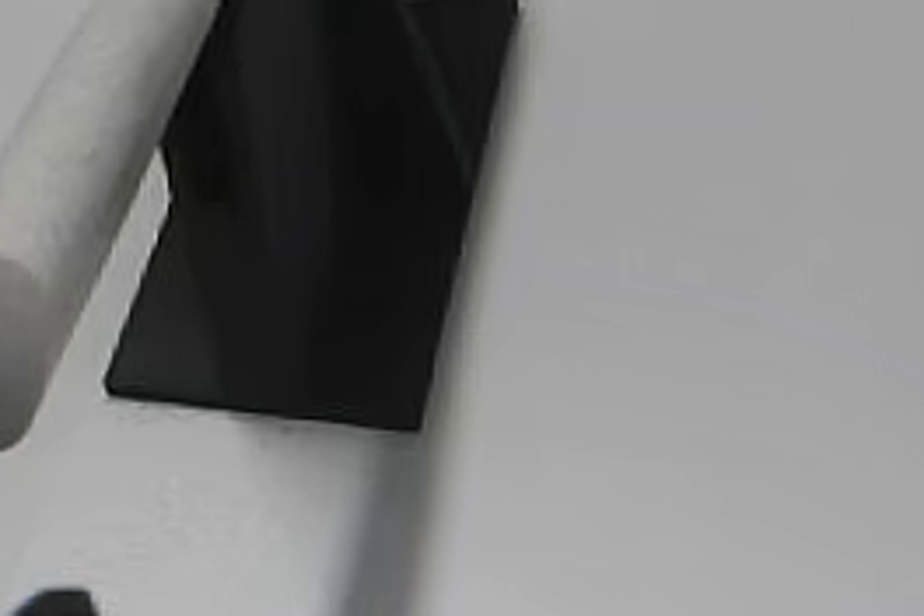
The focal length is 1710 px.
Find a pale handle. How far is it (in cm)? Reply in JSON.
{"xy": [29, 253], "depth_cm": 26.1}
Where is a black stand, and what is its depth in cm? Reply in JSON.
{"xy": [323, 138], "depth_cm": 41.0}
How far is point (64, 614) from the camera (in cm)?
11.4
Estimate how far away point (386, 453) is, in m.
0.411
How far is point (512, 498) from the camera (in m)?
0.404
